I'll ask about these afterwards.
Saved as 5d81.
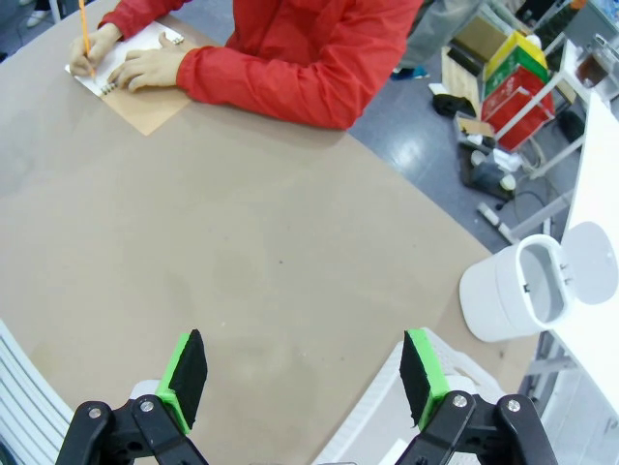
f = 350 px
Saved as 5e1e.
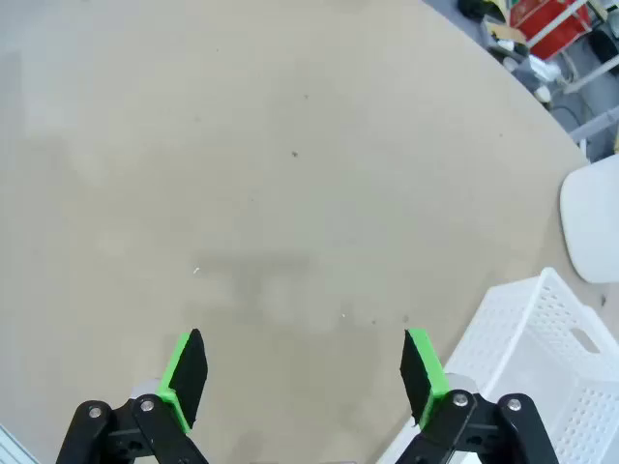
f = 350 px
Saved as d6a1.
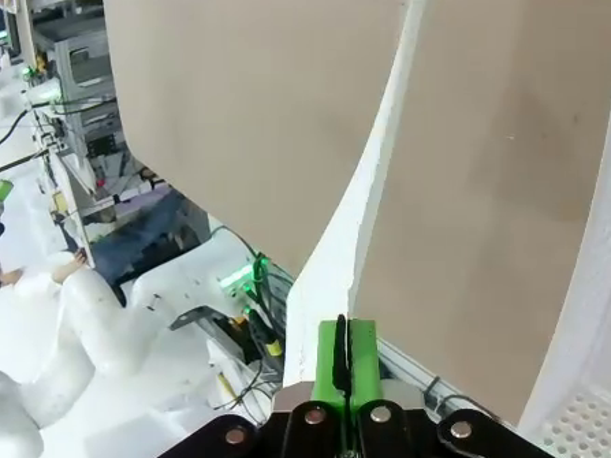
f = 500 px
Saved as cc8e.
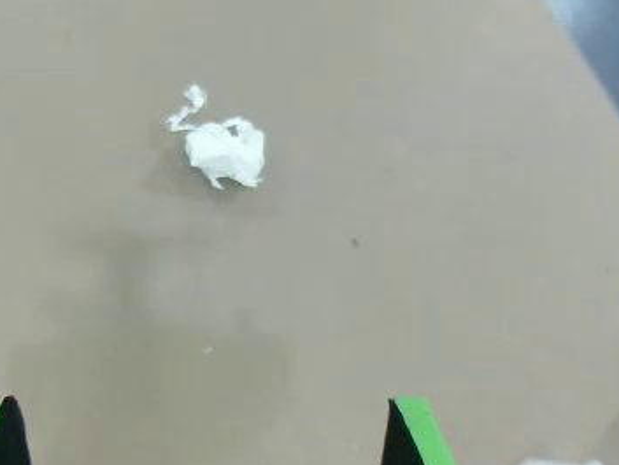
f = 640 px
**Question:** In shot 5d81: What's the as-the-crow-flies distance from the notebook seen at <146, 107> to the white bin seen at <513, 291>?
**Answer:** Just about 61.5cm.

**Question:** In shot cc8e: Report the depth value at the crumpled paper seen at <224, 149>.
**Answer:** Somewhere near 35.6cm.

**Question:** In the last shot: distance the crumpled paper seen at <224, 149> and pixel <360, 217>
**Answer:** 9.9cm or so.

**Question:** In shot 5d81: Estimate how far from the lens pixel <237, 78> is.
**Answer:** Depth: 49.3cm.

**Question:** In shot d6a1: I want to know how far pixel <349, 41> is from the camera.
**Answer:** Somewhere near 39.3cm.

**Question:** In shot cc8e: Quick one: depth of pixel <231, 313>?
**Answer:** About 37.3cm from the camera.

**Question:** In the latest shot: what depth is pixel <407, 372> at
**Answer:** It's 40.1cm away.

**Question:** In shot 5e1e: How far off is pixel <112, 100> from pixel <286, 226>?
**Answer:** I'd say 17.9cm.

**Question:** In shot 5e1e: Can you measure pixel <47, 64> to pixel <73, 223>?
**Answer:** It's about 16.7cm.

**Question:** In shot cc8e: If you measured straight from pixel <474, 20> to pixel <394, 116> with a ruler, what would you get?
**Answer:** Looks like 10.9cm.

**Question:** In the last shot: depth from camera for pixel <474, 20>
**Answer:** 44.7cm, roughly.

